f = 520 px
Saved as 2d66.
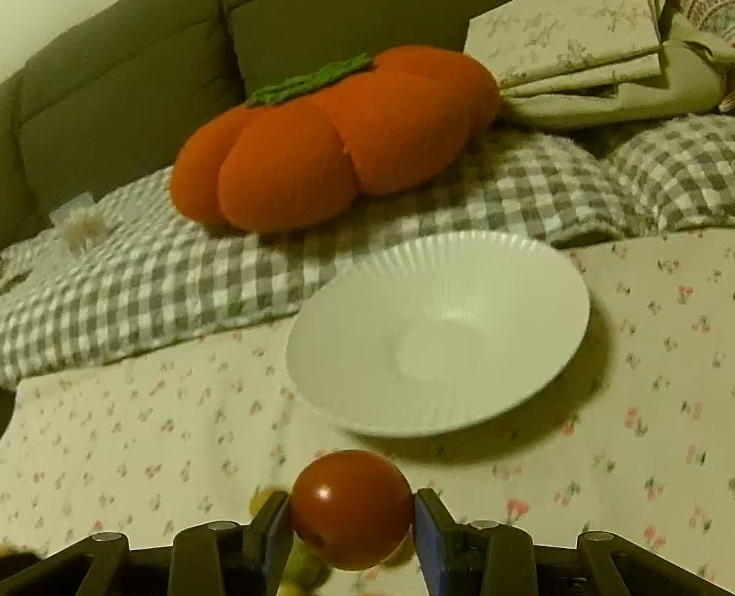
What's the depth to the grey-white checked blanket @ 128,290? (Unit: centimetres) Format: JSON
{"estimate_cm": 53.9}
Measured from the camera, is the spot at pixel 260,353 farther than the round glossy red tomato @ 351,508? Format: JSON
{"estimate": true}
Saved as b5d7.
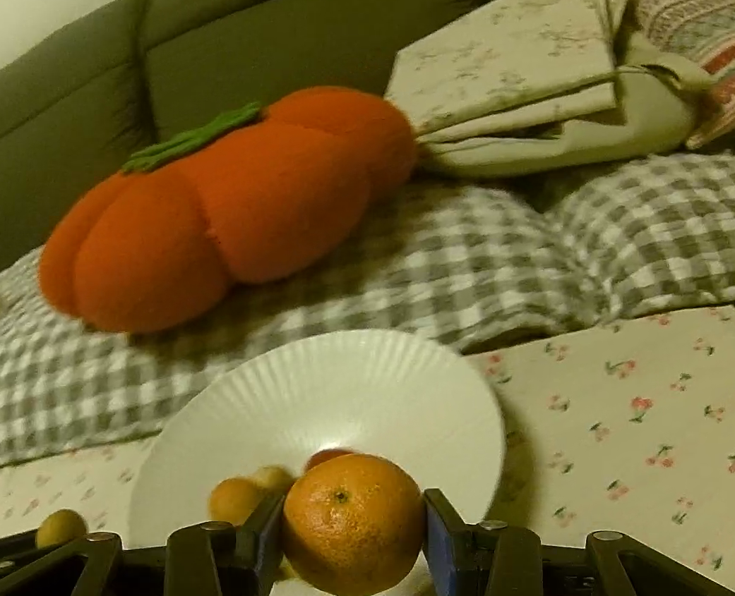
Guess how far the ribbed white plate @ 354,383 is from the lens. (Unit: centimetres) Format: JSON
{"estimate_cm": 33.3}
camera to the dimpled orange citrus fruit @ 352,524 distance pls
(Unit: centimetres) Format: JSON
{"estimate_cm": 10.9}
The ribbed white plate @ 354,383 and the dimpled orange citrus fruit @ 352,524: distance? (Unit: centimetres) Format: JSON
{"estimate_cm": 22.4}
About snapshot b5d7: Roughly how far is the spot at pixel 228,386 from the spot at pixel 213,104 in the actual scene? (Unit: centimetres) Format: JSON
{"estimate_cm": 63.8}
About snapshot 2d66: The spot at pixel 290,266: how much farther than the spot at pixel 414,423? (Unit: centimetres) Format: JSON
{"estimate_cm": 19.7}
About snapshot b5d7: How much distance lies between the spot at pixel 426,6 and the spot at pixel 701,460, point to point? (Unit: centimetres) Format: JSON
{"estimate_cm": 73.0}
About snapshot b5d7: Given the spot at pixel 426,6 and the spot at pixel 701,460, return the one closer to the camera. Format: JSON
{"estimate": "spot at pixel 701,460"}
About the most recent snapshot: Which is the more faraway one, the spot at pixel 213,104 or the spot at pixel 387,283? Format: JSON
{"estimate": "spot at pixel 213,104"}
